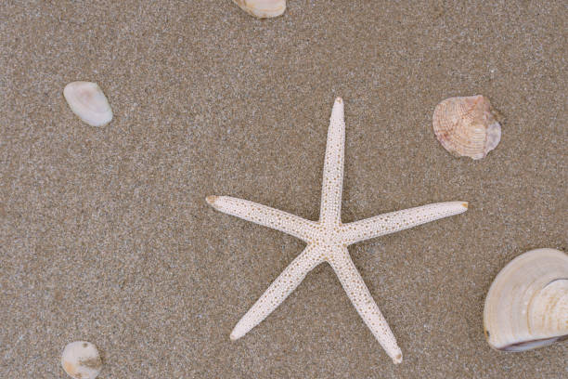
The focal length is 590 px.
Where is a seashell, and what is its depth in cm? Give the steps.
Pixel: (467, 126)
Opposite edges: (435, 108), (497, 143)
Apparent size = √((497 − 435)² + (143 − 108)²) = 71 px
Physical size ≈ 3.3 cm
Depth = focal length × physical size ÷ apparent size = 590 × 3.3 ÷ 71 = 27.4 cm
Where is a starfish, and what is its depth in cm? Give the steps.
Pixel: (330, 241)
Opposite edges: (230, 337), (464, 202)
Apparent size = √((464 − 230)² + (337 − 202)²) = 270 px
Physical size ≈ 11.8 cm
Depth = focal length × physical size ÷ apparent size = 590 × 11.8 ÷ 270 = 25.8 cm
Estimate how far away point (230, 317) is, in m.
0.28
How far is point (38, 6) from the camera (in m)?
0.28
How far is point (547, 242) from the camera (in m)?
0.28
